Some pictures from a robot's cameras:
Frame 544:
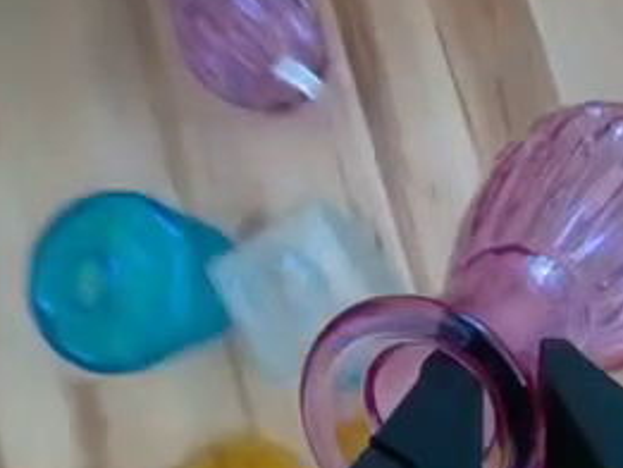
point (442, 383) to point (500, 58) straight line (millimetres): 288
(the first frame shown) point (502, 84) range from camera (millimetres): 349
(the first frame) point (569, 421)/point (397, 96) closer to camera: point (569, 421)
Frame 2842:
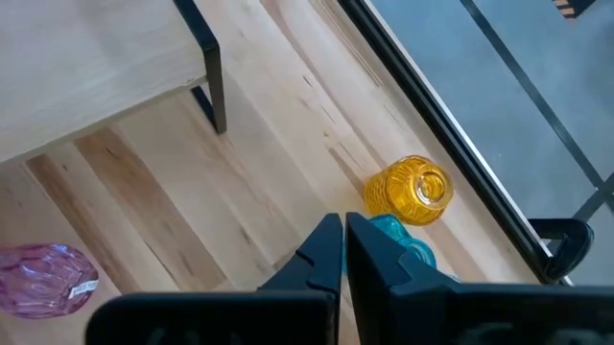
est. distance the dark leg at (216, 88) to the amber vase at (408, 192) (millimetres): 196
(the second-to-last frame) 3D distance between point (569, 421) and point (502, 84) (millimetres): 292
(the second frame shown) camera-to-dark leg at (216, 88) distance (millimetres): 237
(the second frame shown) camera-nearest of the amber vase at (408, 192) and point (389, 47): amber vase at (408, 192)
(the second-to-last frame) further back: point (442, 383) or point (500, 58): point (500, 58)
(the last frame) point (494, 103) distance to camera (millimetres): 1576
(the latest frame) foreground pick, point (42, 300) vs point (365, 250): point (365, 250)
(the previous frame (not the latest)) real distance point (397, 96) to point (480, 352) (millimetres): 278
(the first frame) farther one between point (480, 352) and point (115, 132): point (115, 132)
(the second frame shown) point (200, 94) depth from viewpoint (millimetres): 354
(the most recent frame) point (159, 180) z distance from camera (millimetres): 330
